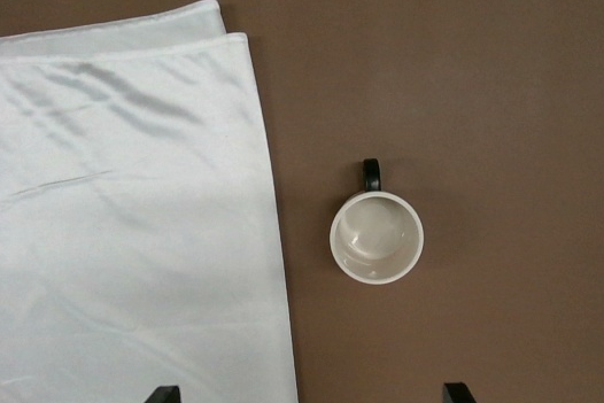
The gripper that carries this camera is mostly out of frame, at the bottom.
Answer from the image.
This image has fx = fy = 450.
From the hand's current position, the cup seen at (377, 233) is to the right.
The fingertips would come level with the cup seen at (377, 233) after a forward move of 0.369 meters.
